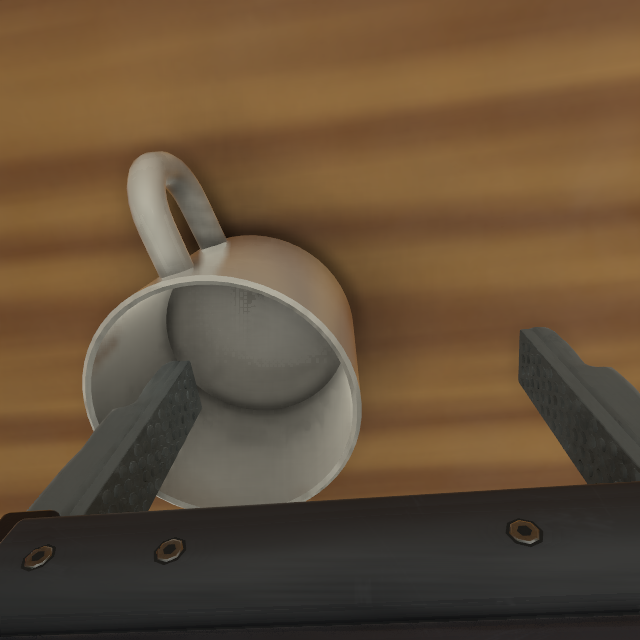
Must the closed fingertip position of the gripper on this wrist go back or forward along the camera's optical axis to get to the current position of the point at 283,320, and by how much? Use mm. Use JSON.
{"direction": "forward", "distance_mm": 43}

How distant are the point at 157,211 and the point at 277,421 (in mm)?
113

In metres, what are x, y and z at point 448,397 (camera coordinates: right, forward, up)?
(0.061, 0.222, -0.037)

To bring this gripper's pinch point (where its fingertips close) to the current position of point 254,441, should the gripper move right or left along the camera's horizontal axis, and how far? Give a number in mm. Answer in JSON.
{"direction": "left", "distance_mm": 39}

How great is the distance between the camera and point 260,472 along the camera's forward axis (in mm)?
184

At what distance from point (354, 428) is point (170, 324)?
10.3 cm

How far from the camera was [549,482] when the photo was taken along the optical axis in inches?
9.34

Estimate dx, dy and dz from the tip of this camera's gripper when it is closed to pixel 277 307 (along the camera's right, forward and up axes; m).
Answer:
(-0.029, 0.041, 0.023)

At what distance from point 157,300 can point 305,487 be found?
0.092 meters

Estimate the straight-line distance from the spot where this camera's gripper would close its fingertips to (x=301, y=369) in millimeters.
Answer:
55

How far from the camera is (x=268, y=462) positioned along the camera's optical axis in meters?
0.188

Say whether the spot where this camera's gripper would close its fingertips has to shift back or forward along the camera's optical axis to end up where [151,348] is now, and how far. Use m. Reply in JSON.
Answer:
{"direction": "forward", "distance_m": 0.033}

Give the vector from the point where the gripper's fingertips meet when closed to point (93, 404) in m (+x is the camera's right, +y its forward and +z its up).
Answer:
(-0.085, -0.009, -0.010)

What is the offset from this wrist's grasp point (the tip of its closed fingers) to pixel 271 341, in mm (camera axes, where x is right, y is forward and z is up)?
(-33, 47, 8)

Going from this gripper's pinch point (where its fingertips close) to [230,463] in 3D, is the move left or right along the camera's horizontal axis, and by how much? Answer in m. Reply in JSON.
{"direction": "left", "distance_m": 0.047}

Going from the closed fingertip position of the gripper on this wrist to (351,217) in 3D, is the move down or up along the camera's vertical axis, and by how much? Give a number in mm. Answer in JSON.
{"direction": "up", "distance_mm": 59}

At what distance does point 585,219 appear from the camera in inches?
7.41

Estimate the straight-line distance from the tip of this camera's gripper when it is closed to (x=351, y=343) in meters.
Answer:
0.010

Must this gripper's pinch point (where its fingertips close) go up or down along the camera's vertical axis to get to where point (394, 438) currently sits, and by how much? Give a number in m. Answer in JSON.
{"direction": "down", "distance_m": 0.041}

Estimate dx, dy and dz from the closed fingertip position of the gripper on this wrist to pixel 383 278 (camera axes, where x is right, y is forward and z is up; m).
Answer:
(0.016, 0.039, 0.035)
